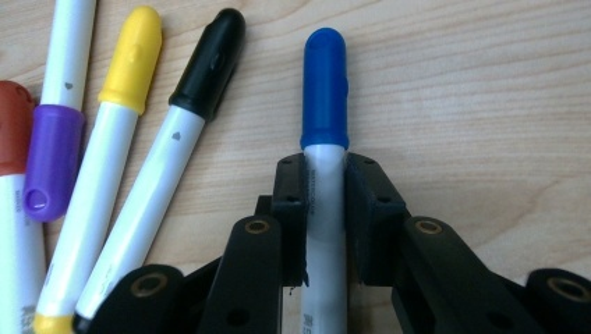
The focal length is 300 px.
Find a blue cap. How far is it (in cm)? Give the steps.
Position in the image: (325, 75)
Opposite edges: (303, 88), (347, 88)
Apparent size = 347 - 303 = 44 px
True size ≈ 1.4 cm
Distance from the camera = focal length · true size / apparent size = 300 · 1.4 / 44 = 9.5 cm
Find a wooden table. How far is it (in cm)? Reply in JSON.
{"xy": [487, 105], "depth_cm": 11.0}
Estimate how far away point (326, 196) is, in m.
0.09
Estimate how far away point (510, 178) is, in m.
0.10
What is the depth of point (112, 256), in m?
0.11
